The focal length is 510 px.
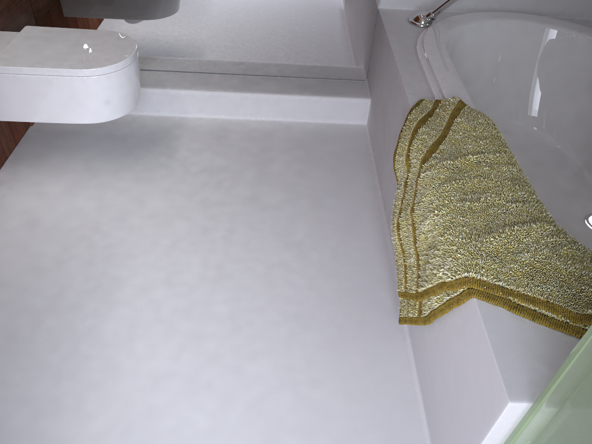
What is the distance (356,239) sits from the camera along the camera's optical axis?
1.77 meters

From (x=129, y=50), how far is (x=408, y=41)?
1009 millimetres

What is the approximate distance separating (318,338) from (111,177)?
1033 millimetres

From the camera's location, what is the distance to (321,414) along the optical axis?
130 cm

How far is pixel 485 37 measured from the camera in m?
2.06

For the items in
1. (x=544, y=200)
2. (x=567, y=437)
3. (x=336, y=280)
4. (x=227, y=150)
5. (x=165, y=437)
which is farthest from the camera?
(x=227, y=150)

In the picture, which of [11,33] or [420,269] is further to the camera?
[11,33]

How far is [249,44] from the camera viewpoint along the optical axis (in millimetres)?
2234

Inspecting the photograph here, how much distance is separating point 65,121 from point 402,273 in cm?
125

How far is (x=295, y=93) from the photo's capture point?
224cm

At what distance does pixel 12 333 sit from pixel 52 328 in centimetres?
10

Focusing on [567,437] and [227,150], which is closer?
[567,437]

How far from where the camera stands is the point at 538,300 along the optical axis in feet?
3.25

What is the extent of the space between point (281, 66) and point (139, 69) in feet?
2.30

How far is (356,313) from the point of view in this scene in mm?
1537

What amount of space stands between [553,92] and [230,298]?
5.18 feet

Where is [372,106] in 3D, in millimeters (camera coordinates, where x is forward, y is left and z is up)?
(2216, -329, 499)

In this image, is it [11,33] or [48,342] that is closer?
[48,342]

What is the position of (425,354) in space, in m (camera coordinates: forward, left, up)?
(1.32, -0.33, -0.34)

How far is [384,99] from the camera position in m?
1.96

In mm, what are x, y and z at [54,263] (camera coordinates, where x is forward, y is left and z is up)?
(1617, 763, -130)

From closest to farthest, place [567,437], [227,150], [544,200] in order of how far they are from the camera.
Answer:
[567,437]
[544,200]
[227,150]

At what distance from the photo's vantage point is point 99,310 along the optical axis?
149 cm
